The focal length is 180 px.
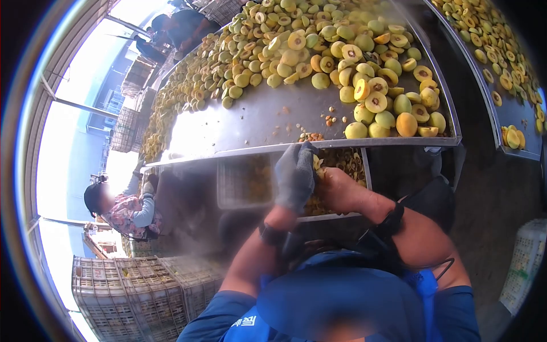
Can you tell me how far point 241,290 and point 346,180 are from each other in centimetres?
29.1

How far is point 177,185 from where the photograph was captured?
4.437 ft

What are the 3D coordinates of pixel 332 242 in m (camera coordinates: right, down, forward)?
(0.125, 0.196, 0.466)

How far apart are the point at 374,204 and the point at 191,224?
5.407 feet

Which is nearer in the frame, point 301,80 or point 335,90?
point 335,90

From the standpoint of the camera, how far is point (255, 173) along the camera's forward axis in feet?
3.530

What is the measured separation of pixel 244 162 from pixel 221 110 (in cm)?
37.5

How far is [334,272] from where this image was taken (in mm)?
287

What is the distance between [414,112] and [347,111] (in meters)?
0.201

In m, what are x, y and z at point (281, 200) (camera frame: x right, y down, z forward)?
(-0.014, 0.047, 0.319)

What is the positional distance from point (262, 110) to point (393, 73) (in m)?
0.466

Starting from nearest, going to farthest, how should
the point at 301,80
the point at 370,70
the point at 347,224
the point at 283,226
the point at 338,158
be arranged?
1. the point at 283,226
2. the point at 370,70
3. the point at 347,224
4. the point at 301,80
5. the point at 338,158

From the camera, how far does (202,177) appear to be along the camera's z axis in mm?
1190

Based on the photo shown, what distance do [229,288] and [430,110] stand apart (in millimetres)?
651

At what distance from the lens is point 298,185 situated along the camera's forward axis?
1.016 ft

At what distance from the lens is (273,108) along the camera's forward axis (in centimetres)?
59.2

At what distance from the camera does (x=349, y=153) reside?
28.97 inches

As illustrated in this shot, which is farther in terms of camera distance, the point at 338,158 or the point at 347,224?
the point at 338,158

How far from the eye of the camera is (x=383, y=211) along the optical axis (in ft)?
0.913

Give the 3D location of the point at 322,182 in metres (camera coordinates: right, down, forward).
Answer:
(0.064, 0.015, 0.327)

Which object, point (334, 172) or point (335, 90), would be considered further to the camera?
point (335, 90)

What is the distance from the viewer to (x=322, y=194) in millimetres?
325

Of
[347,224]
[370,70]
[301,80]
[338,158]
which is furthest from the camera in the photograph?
[338,158]
